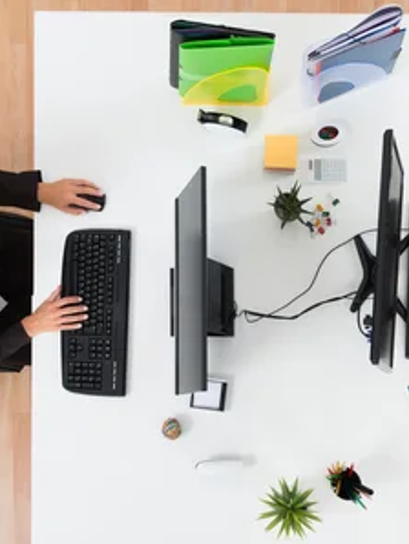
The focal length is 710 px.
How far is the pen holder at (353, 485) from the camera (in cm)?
186.9
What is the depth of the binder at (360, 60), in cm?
189.8
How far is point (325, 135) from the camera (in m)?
2.008
